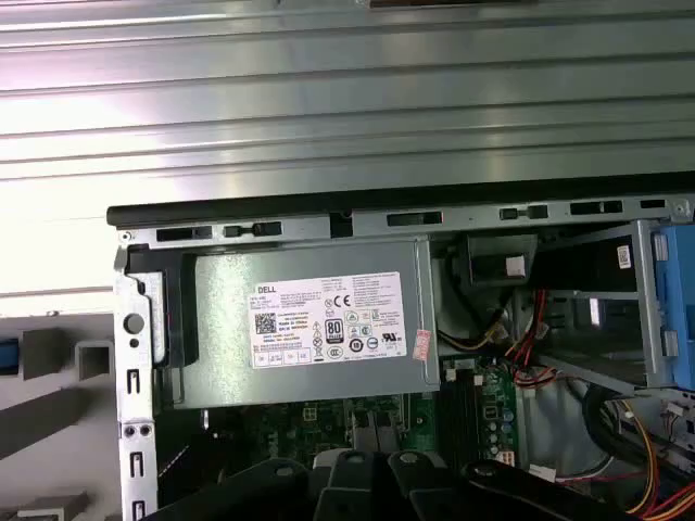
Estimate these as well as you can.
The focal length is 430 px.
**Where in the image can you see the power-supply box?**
<316, 327>

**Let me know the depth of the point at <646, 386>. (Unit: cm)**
21.7 centimetres

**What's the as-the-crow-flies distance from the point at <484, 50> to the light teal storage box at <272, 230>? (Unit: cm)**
Not in view

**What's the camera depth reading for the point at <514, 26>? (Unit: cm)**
39.4 centimetres

